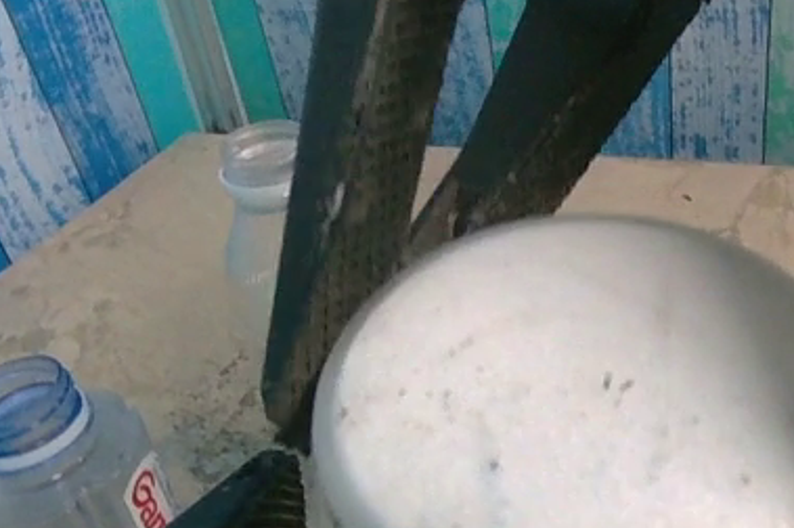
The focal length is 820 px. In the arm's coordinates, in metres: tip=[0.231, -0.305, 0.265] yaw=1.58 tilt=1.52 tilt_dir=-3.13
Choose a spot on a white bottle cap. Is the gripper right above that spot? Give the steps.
White bottle cap: pixel (593, 424)
Where the gripper would land: (526, 488)
Error right in the image ~ 0.009 m
Error up in the image ~ -0.023 m (measured in the arm's xy plane; from this camera angle, the point appears above the landing spot)
Image right, in the arm's axes = (cos(yaw), sin(yaw)) = (cos(1.58), sin(1.58)) = (-0.009, 1.000)
Image up, in the arm's axes = (-sin(yaw), cos(yaw)) = (-1.000, -0.009)
Move = error right * image right + error up * image up = 0.009 * (-0.009, 1.000) + (-0.023) * (-1.000, -0.009) = (0.023, 0.009) m
Goal = tip + move = (0.231, -0.305) + (0.023, 0.009) = (0.254, -0.296) m
Length of the move = sqrt(0.023**2 + 0.009**2) = 0.025 m
Lined up (within 0.02 m)? 0.025 >= 0.02, so no
